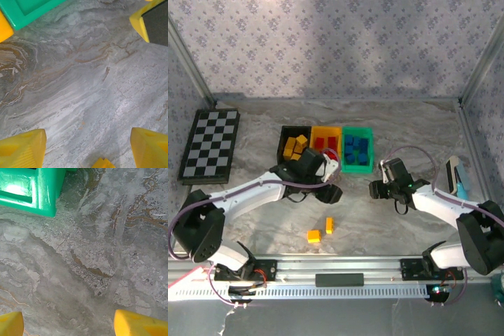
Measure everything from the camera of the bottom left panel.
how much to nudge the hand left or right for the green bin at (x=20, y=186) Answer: 3.3 centimeters left
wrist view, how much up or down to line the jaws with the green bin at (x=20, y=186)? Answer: 7.4 centimeters up
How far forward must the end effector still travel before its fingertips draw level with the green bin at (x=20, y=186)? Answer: 4.6 centimeters
